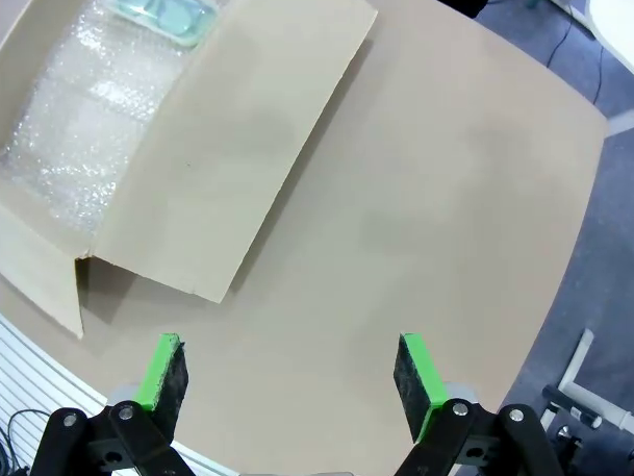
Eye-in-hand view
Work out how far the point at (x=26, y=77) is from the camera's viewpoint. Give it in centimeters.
34
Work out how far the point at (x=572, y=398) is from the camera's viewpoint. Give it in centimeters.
106
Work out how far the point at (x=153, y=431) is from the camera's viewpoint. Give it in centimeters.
8
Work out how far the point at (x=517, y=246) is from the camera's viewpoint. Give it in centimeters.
37
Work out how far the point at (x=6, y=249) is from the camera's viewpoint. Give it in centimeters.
30
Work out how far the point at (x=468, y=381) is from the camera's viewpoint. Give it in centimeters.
37
